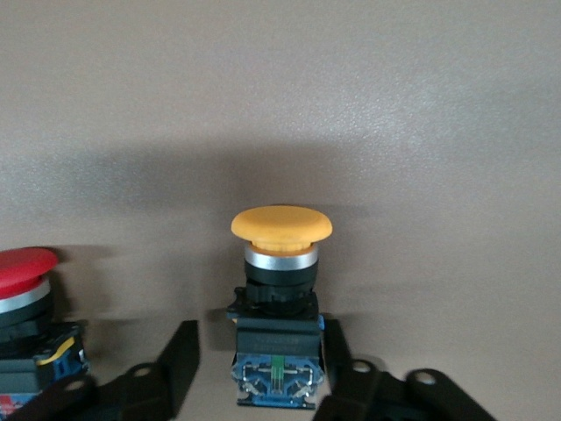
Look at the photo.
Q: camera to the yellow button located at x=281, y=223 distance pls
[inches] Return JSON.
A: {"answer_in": 5.1}
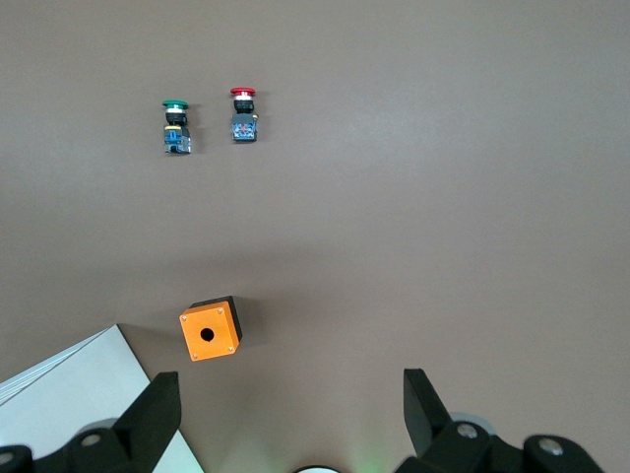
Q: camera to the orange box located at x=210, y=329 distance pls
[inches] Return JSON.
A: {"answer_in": 23.7}
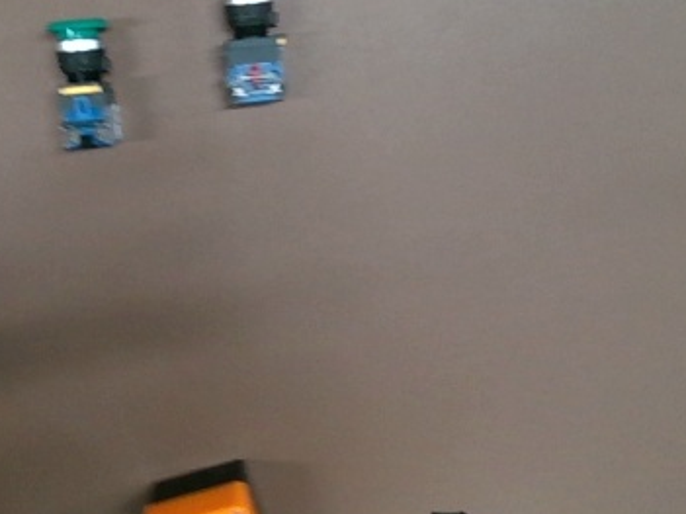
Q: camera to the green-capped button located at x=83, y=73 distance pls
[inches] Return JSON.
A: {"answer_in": 17.6}
